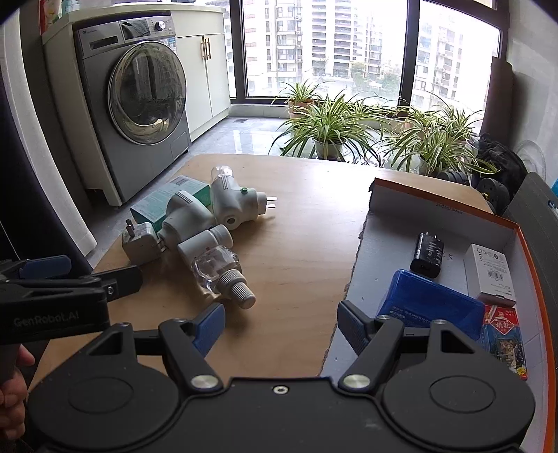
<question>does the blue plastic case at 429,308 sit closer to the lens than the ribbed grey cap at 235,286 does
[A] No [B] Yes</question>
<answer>B</answer>
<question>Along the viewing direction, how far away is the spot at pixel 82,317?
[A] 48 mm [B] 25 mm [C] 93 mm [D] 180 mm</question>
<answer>C</answer>
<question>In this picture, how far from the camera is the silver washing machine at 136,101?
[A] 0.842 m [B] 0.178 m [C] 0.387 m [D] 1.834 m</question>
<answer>A</answer>
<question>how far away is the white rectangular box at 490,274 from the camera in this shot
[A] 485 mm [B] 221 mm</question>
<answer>B</answer>
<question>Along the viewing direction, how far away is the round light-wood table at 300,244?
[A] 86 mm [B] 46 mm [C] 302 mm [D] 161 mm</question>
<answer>C</answer>
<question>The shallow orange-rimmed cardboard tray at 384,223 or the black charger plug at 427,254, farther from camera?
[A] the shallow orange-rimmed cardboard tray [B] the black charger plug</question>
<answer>A</answer>
